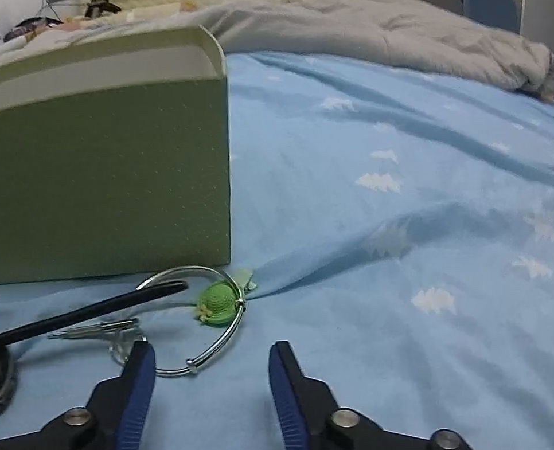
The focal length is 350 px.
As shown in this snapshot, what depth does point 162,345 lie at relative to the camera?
14.6 cm

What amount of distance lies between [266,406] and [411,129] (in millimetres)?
323

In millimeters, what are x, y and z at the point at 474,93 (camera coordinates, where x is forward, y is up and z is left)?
(563, 254, -386)

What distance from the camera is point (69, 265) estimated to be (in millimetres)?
167

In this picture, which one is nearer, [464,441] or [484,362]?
[464,441]

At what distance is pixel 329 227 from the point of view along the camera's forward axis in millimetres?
217

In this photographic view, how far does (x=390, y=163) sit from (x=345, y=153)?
0.132 feet

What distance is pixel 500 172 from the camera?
0.310m

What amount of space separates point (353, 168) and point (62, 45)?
80.0 cm

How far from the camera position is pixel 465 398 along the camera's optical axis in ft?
0.416

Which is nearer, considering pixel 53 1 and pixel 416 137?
pixel 416 137

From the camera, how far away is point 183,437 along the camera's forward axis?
0.367 feet

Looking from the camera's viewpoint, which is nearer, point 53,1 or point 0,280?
point 0,280

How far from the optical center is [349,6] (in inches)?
38.23

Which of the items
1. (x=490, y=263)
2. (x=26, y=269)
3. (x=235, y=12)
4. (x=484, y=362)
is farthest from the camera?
(x=235, y=12)

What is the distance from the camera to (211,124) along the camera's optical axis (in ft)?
0.460

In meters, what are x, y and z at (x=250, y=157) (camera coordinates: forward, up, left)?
(0.286, 0.055, 0.021)

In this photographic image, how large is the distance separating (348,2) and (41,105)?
1163 mm

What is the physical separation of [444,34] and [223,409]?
957 mm

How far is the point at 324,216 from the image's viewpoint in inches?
8.92

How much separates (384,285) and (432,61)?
65.8cm

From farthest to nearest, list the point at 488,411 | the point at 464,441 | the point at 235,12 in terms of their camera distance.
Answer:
the point at 235,12
the point at 488,411
the point at 464,441

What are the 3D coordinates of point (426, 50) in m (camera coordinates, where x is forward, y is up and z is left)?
(0.647, 0.375, -0.337)
